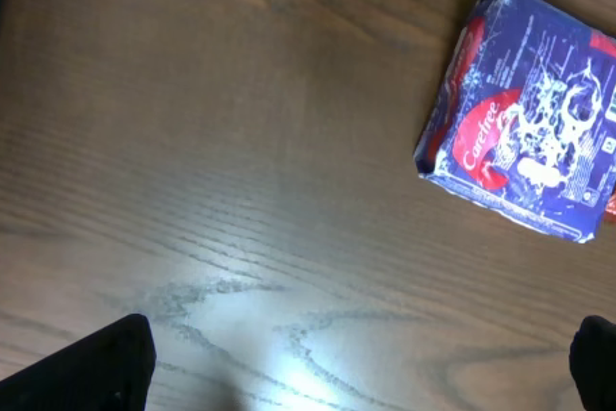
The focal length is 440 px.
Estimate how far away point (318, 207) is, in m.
0.309
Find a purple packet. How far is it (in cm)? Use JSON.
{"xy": [524, 142], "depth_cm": 25.8}
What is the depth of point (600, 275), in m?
0.340
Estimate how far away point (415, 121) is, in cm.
31.0
